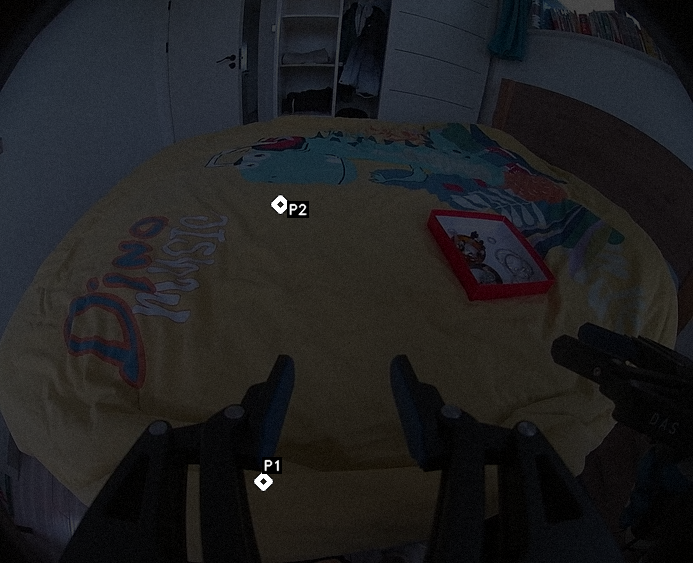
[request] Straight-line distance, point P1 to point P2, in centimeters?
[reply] 49.1
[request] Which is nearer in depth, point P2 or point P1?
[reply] point P1
